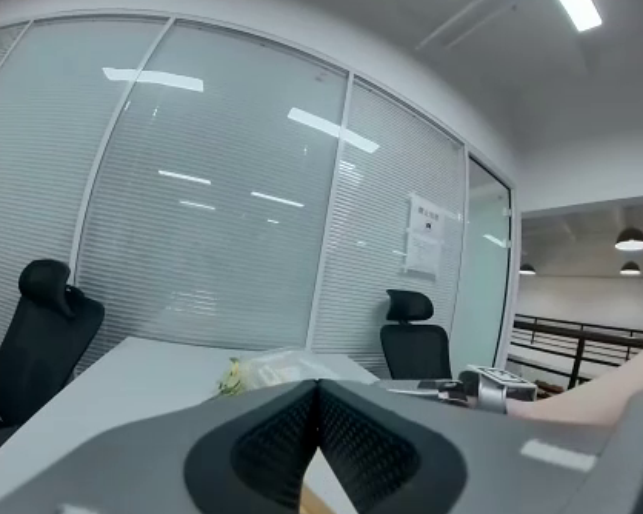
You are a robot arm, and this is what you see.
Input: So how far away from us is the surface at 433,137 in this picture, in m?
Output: 1.56 meters
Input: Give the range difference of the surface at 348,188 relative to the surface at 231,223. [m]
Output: 0.25 meters
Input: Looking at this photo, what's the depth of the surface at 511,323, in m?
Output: 1.97 meters
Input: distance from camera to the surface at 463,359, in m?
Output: 1.68 meters
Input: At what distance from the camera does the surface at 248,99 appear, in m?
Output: 1.02 meters
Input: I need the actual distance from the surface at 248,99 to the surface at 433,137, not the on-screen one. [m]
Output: 1.32 meters
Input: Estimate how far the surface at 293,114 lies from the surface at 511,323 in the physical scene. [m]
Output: 2.71 meters
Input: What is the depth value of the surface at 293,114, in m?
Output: 1.11 meters
